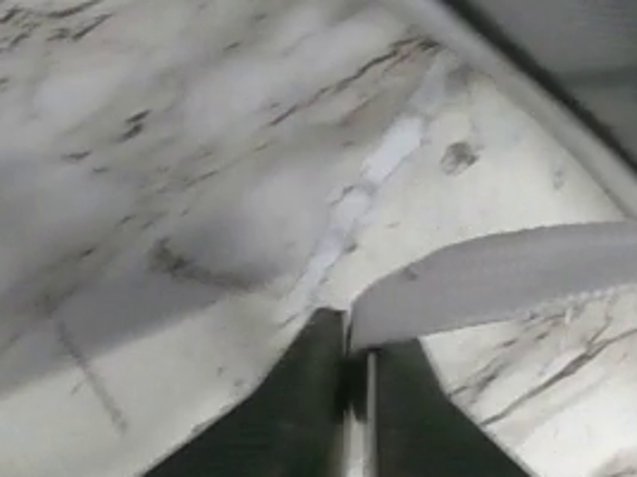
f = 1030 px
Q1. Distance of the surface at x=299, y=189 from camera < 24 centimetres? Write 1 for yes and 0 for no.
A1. 1

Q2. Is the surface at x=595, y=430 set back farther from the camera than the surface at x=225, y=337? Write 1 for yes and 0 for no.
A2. 1

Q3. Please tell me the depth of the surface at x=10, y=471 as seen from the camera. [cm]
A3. 16.0

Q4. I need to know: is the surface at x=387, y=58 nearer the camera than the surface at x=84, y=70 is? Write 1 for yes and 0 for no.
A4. 0

